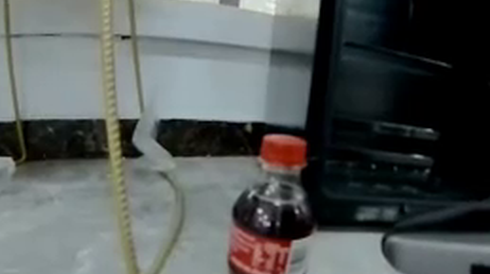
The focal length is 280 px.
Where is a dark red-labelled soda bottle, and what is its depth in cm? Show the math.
Pixel: (273, 216)
Edges: (233, 223), (312, 231)
Span in the image = sqrt((312 - 233)**2 + (231 - 223)**2) = 79 px
True span ~ 5.4 cm
Depth = focal length * true span / span in the image = 280 * 5.4 / 79 = 19.1 cm
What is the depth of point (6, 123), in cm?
57.3
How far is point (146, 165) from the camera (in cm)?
64.3
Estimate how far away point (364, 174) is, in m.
0.438
